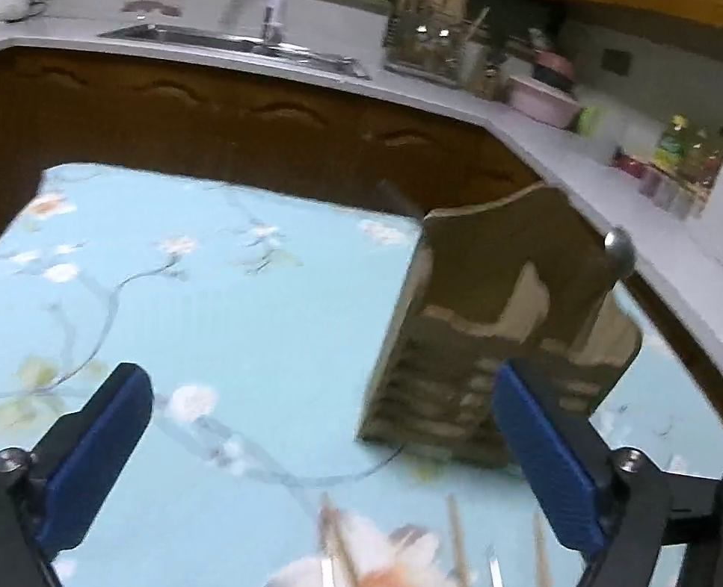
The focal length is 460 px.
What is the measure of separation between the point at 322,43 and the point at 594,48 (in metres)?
1.08

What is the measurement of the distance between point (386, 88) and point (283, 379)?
1059 millimetres

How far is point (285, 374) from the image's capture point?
0.33 metres

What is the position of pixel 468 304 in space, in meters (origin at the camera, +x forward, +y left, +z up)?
(0.303, -0.071, -0.008)

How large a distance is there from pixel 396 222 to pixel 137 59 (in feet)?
3.04

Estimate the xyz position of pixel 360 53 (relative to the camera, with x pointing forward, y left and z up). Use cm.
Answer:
(154.9, -0.8, 88.4)

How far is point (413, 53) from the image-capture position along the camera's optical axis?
4.694ft

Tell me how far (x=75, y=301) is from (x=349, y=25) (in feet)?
5.07

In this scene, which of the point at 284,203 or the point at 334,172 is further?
the point at 334,172

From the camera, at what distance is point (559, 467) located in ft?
0.26

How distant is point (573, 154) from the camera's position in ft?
3.76

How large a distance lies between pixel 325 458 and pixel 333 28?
161.2 centimetres

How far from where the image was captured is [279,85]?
3.641 feet

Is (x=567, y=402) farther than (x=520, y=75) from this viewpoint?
No

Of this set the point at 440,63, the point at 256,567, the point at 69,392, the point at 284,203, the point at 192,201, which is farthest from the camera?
the point at 440,63

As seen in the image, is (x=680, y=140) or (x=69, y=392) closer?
(x=69, y=392)

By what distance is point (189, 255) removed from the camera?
41.4 centimetres

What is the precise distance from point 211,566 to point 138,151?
123.7cm

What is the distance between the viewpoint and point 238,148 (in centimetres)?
120.0

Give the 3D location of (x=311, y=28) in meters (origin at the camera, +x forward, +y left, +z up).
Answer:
(1.476, 0.169, 0.959)

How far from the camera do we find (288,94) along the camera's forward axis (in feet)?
3.70

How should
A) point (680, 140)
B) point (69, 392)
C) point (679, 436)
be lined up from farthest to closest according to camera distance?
point (680, 140) → point (679, 436) → point (69, 392)

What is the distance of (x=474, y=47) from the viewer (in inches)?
58.37
